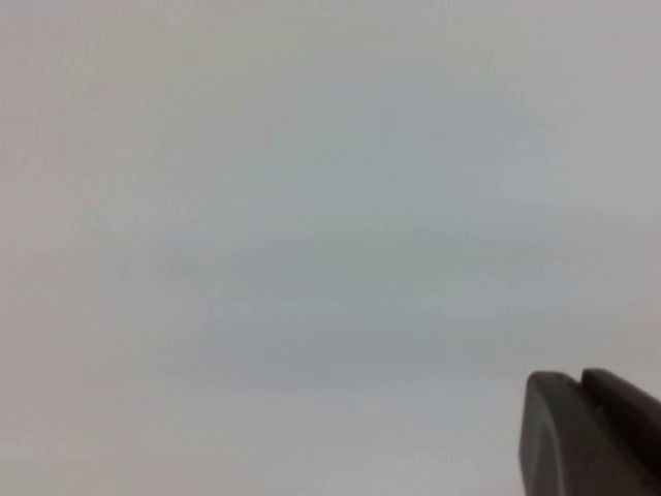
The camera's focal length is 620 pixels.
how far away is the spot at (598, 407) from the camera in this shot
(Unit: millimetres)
Along the camera's viewing axis, the spot at (598, 407) is 94 mm out.
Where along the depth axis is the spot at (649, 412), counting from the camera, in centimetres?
The range from the camera to the spot at (649, 412) is 9 cm.
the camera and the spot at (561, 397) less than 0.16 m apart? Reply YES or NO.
YES
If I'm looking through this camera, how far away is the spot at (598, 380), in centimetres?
The camera is separated from the spot at (598, 380) by 10 cm.
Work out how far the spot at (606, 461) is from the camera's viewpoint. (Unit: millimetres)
From the viewpoint of this photo, the spot at (606, 461) is 78 mm away.
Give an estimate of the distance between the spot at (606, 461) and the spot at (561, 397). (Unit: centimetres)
Straight-line distance, the spot at (606, 461) to the spot at (561, 397): 2 cm.
